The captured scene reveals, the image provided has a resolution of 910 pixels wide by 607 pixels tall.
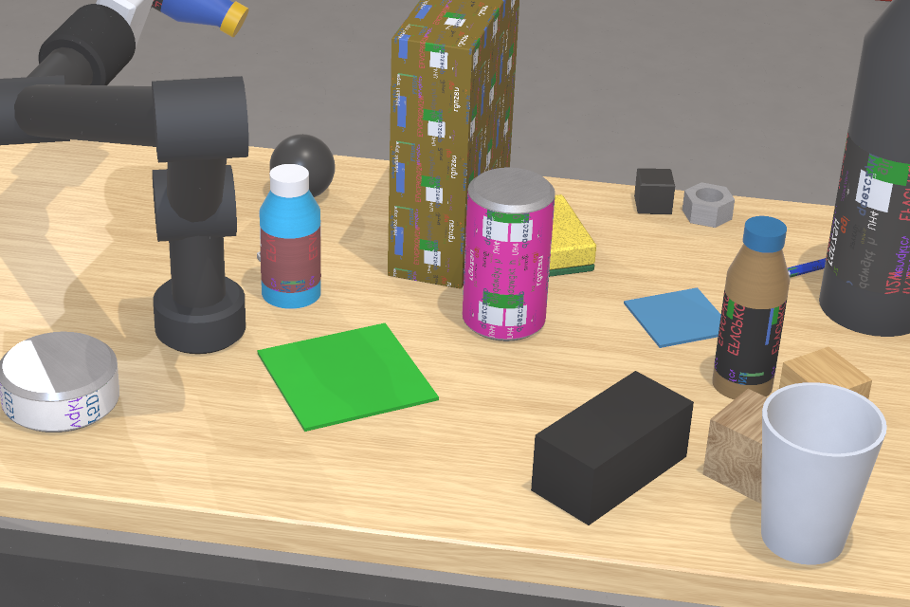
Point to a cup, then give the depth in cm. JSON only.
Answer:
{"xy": [812, 481], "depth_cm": 115.5}

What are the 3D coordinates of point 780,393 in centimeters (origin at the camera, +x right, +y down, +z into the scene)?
(21.5, 5.9, 119.5)

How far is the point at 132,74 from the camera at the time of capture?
144.64 inches

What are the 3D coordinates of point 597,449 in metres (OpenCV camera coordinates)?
(0.096, 0.098, 1.221)

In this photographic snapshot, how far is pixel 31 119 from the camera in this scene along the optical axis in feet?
4.556

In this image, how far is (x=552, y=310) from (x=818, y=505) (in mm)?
346

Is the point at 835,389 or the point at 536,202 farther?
the point at 536,202

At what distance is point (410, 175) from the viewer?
1427 mm

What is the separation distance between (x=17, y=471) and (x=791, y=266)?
0.649 m

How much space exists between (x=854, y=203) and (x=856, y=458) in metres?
0.308

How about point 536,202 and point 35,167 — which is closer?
point 536,202

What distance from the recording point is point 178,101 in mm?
1150

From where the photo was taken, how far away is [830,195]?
3.355 meters

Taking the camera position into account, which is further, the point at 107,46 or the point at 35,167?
the point at 35,167

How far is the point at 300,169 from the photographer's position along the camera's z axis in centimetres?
140.5

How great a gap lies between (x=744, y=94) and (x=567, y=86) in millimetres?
362

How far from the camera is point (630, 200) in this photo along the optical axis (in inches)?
63.09

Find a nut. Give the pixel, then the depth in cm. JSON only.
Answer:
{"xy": [708, 205], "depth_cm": 155.9}

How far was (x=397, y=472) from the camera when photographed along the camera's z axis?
1.270 meters
